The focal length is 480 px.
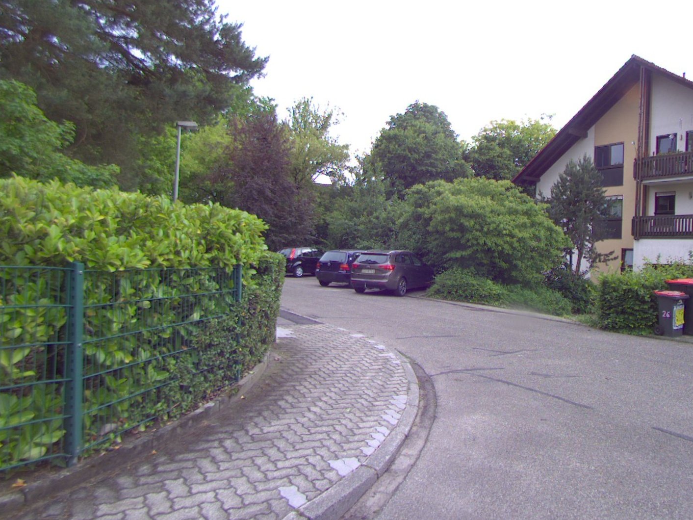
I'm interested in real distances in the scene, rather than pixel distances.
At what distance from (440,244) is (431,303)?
572 cm

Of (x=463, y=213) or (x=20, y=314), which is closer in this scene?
(x=20, y=314)

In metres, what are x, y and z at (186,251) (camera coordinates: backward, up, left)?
(-3.93, 0.06, 1.25)

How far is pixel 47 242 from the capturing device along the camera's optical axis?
2.86 m

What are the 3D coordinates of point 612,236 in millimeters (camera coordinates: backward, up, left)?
(-25002, 1245, -14430)

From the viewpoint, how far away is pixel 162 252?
3.64 meters

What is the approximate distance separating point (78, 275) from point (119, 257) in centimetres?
30

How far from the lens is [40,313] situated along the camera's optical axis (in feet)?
9.33

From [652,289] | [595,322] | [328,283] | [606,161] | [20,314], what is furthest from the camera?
[606,161]

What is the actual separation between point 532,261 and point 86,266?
1609 centimetres

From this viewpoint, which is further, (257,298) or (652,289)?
(652,289)

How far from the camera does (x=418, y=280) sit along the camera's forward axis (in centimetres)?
1781

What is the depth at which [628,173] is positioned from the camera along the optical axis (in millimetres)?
24234

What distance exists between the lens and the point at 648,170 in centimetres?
2204

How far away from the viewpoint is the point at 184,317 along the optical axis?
3981 millimetres

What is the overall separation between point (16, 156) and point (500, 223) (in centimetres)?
1285

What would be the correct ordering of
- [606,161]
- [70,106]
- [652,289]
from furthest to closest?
[606,161]
[70,106]
[652,289]

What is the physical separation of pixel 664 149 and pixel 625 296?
16152mm

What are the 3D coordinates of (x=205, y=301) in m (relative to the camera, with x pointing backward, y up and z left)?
(-4.22, -0.33, 1.18)

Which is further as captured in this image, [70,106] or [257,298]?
[70,106]

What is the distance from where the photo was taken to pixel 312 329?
7927mm

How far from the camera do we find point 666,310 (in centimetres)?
893

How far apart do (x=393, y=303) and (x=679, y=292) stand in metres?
6.40
